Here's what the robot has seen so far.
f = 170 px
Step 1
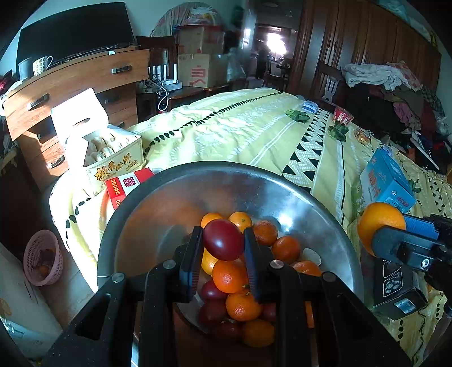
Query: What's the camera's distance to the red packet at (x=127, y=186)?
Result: 23.6 centimeters
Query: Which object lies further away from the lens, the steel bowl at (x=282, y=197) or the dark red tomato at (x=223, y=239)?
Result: the steel bowl
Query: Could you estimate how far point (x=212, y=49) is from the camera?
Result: 122.9 centimeters
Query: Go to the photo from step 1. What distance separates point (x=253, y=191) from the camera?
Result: 25.8 centimeters
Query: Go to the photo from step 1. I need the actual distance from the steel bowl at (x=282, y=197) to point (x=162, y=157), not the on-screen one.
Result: 25.5 centimeters
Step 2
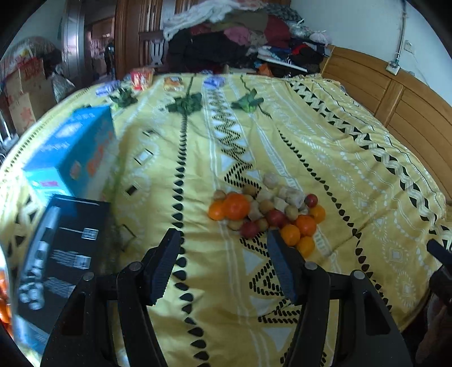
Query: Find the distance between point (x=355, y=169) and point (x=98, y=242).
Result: 59.7 centimeters
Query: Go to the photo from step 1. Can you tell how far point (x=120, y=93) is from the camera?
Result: 75.3 centimeters
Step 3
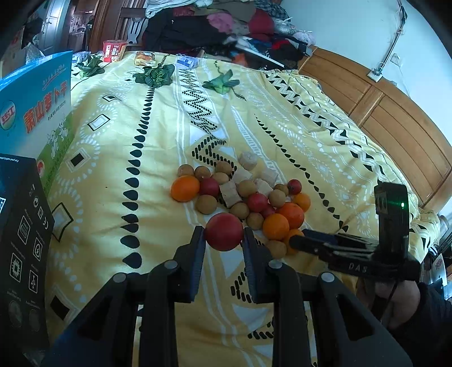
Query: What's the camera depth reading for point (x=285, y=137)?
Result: 43.7 centimeters
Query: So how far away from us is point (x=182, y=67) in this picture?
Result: 67.6 centimeters
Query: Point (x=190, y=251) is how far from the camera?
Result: 9.0 centimeters
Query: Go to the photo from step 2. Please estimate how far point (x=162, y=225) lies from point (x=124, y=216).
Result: 7.0 centimeters
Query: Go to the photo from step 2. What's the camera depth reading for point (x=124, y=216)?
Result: 24.9 centimeters
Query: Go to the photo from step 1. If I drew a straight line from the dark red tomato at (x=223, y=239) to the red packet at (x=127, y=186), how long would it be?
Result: 20.4 centimeters
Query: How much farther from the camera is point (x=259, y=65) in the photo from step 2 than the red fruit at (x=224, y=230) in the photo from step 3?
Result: 104.5 centimeters
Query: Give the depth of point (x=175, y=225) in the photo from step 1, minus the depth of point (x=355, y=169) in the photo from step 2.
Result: -21.3 centimeters
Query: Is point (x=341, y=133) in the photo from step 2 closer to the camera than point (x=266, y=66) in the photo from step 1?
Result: yes
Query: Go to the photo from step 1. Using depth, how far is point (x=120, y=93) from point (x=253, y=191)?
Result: 98.2 centimeters
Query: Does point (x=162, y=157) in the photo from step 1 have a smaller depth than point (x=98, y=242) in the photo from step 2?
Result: no
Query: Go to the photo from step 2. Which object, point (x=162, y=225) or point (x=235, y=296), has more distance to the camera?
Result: point (x=162, y=225)
